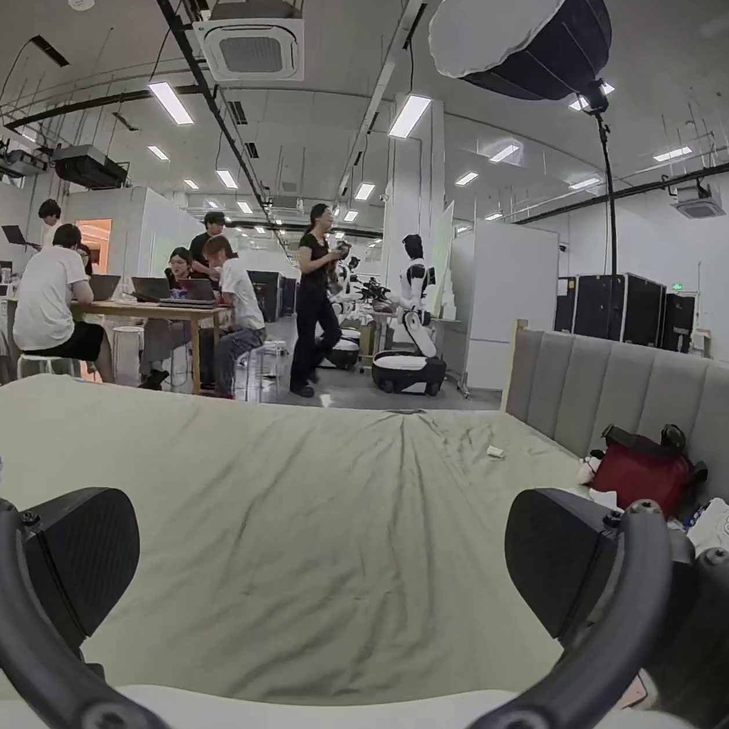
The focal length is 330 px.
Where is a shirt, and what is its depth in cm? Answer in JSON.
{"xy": [234, 274], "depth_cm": 234.9}
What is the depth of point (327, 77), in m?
4.864
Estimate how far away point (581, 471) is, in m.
0.598
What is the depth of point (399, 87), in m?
4.918
